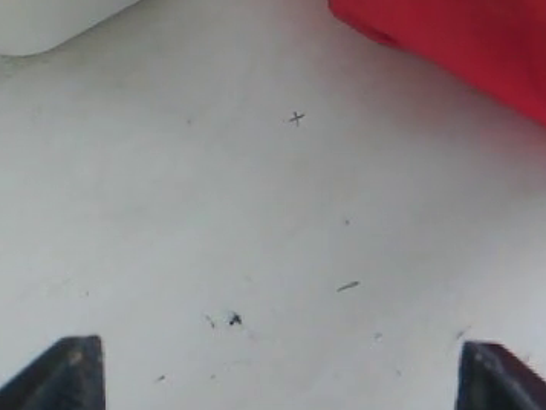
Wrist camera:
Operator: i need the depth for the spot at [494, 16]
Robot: 38.9 cm
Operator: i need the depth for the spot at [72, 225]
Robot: 43.3 cm
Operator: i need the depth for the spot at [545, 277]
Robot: 44.4 cm
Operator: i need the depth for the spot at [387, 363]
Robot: 42.9 cm
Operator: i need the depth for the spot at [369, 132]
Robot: 45.5 cm
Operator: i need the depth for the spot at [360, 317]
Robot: 43.3 cm
